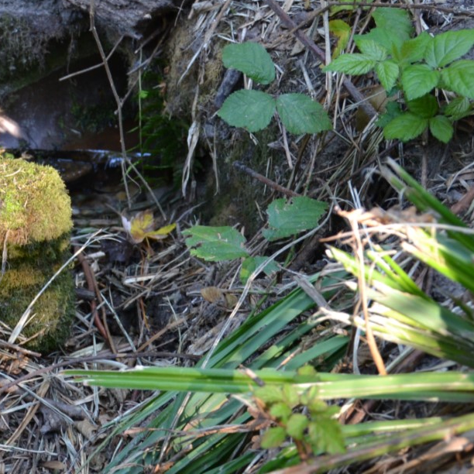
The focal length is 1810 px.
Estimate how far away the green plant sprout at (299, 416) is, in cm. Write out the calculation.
Edge pixels: (260, 439), (345, 439)
Real span ≈ 6.3 cm
Span in pixels = 345 - 260 = 85 px
Distance from the camera = focal length · real span / span in pixels = 1810 · 6.3 / 85 = 134.2 cm
